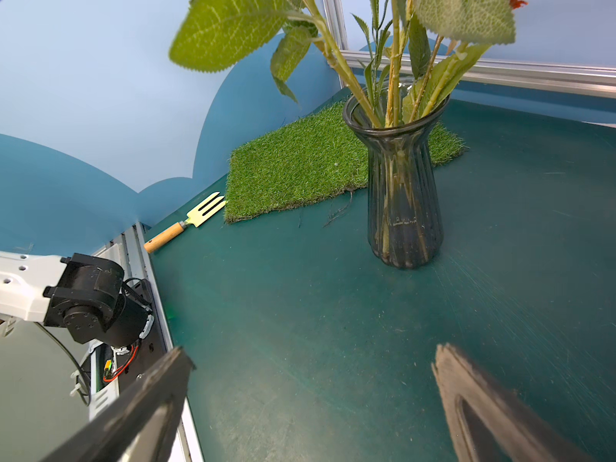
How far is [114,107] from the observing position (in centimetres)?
55.3

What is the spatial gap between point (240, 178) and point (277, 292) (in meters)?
0.353

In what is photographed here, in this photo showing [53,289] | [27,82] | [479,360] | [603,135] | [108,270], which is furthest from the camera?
[27,82]

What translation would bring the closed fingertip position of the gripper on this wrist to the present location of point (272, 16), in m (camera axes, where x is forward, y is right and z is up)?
(0.052, -0.021, 0.165)

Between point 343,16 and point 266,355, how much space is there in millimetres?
817

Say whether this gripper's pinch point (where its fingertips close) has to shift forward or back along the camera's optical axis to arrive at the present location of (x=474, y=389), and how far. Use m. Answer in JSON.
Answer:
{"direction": "back", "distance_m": 0.019}

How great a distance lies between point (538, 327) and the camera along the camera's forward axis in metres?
0.289

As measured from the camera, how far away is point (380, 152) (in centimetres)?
26.7

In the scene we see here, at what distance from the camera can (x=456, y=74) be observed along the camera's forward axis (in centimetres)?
21.3

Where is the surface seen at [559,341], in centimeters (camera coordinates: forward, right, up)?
(27.6, 26.3, -10.8)

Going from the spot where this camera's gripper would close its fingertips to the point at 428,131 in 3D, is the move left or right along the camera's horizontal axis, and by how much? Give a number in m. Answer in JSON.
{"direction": "right", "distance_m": 0.114}

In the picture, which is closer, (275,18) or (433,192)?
(275,18)

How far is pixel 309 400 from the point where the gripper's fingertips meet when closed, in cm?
25.5

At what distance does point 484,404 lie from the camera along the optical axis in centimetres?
7.4

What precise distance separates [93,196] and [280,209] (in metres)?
0.452

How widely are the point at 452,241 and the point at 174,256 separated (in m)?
0.530

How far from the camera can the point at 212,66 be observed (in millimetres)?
145

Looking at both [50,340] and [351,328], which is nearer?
[351,328]

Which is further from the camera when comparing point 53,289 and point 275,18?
point 53,289

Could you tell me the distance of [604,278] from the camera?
29.8cm

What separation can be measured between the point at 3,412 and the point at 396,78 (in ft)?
2.444

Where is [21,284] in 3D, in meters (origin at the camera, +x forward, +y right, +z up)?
(0.313, -0.348, -0.061)

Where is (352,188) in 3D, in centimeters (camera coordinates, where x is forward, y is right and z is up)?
(51.1, 8.8, 8.0)

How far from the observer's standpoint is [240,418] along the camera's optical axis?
321mm

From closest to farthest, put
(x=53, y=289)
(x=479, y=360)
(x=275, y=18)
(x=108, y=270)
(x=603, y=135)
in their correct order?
(x=275, y=18), (x=479, y=360), (x=53, y=289), (x=108, y=270), (x=603, y=135)

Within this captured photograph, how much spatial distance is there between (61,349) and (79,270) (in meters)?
0.244

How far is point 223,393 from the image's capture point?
0.347m
